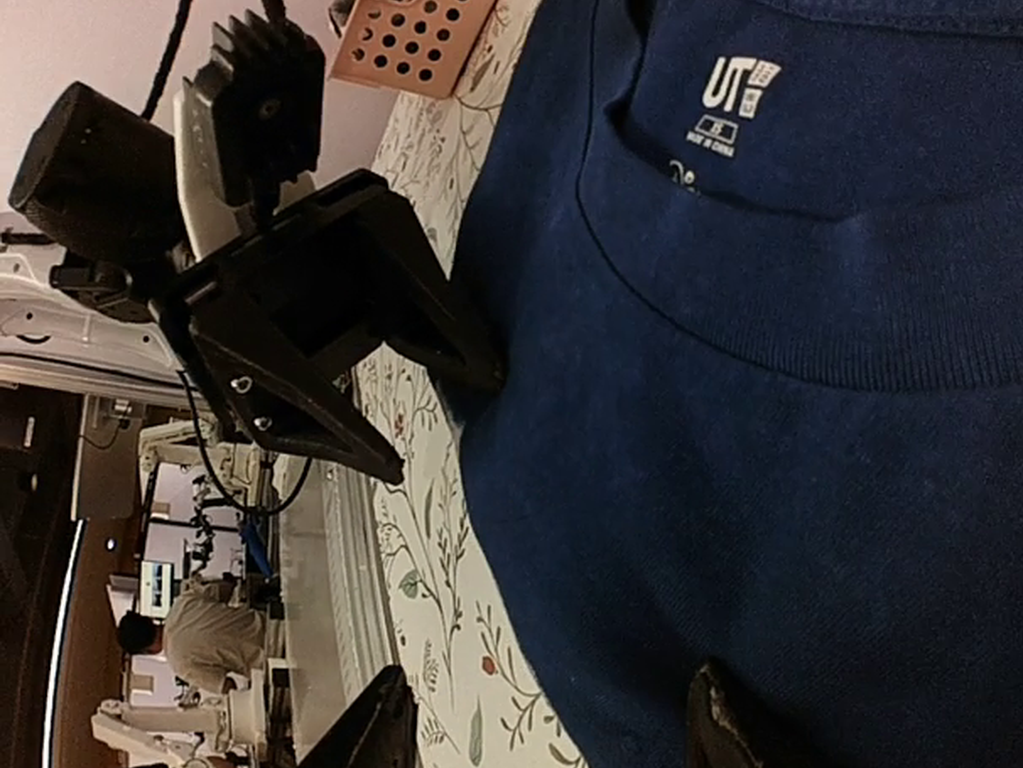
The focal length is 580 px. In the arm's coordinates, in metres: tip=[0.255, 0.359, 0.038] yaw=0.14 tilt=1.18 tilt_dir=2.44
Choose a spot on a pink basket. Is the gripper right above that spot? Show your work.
Pink basket: at (411, 44)
Going straight down, the gripper lands at: (649, 673)
Gap right in the picture ≈ -0.144 m
Gap up in the picture ≈ 0.332 m
Picture right, in the arm's axes = (cos(yaw), sin(yaw)) = (cos(0.14), sin(0.14)) = (0.990, 0.140)
Picture up, in the arm's axes = (-sin(yaw), cos(yaw)) = (-0.140, 0.990)
Move = gap right × picture right + gap up × picture up = -0.144 × (0.990, 0.140) + 0.332 × (-0.140, 0.990) = (-0.189, 0.309) m
New position = tip + move = (0.255, 0.359) + (-0.189, 0.309) = (0.066, 0.668) m
Distance to move = √((-0.189)² + 0.309²) = 0.362 m
Lined up (within 0.02 m)? 0.362 ≥ 0.02, so no
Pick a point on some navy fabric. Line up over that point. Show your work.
Navy fabric: at (774, 448)
Going straight down, the gripper lands at: (649, 673)
Gap right in the picture ≈ 0.038 m
Gap up in the picture ≈ 0.038 m
Picture right, in the arm's axes = (cos(yaw), sin(yaw)) = (cos(0.14), sin(0.14)) = (0.990, 0.140)
Picture up, in the arm's axes = (-sin(yaw), cos(yaw)) = (-0.140, 0.990)
Move = gap right × picture right + gap up × picture up = 0.038 × (0.990, 0.140) + 0.038 × (-0.140, 0.990) = (0.032, 0.043) m
New position = tip + move = (0.255, 0.359) + (0.032, 0.043) = (0.287, 0.402) m
Distance to move = √(0.032² + 0.043²) = 0.054 m
Lined up before the move (within 0.02 m)? 0.054 ≥ 0.02, so no
